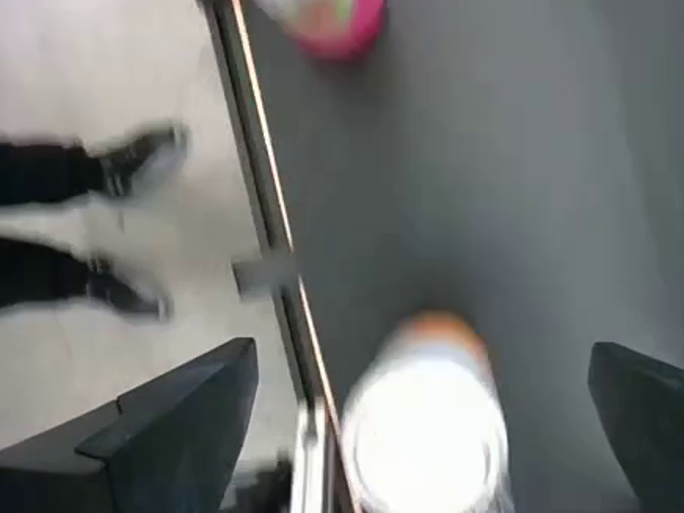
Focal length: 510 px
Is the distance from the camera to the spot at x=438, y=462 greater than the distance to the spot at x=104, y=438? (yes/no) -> Yes.
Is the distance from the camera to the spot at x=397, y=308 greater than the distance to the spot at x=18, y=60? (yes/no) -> No.
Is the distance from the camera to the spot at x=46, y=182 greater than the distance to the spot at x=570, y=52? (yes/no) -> Yes.
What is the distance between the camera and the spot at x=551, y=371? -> Looks like 11.7 in.
